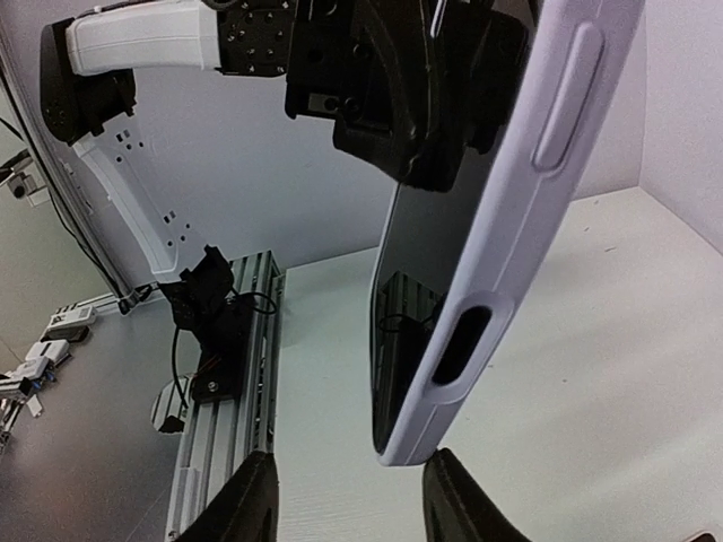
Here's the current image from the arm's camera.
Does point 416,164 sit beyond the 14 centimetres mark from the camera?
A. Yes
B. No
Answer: B
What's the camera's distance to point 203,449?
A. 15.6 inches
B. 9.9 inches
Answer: A
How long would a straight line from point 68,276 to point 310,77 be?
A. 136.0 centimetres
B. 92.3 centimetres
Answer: A
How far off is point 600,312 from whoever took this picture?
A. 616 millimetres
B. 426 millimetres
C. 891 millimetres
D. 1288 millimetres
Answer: B
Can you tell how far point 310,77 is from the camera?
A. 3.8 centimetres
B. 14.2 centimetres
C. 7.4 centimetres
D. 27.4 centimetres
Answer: B
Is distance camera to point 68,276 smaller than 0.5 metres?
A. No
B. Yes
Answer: A
